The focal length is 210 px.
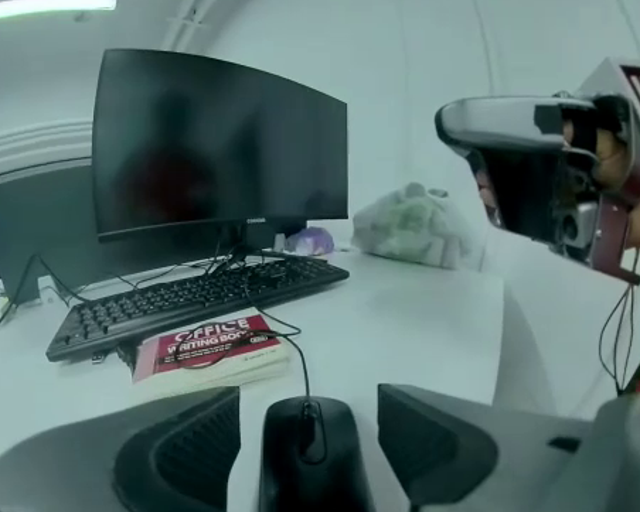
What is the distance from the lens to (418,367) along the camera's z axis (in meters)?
0.184

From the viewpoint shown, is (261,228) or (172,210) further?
(261,228)

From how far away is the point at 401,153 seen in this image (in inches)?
28.13

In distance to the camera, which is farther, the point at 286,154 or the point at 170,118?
the point at 286,154

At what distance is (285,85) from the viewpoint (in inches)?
17.81

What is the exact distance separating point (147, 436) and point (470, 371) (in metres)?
0.251

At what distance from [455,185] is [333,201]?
1.308ft

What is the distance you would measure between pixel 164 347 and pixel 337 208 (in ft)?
1.833

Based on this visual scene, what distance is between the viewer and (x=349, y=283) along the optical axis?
1.362ft

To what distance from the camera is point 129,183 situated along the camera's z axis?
0.282 metres

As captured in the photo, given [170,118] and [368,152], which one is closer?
[170,118]

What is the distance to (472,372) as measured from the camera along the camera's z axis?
0.169 meters

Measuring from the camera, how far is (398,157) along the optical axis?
2.379 feet

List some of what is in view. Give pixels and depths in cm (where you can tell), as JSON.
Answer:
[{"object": "black keyboard", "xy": [196, 303], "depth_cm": 23.8}, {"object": "dark monitor", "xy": [215, 150], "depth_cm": 37.8}, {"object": "red-covered book", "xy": [210, 345], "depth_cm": 18.1}, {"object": "black corded computer mouse", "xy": [310, 484]}]

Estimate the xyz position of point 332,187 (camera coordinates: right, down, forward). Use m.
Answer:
(0.035, -0.198, 0.606)

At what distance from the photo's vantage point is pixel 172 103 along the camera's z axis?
0.302m

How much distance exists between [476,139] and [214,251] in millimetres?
547

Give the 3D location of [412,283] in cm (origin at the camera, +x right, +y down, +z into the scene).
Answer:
(19.4, 5.5, 42.5)
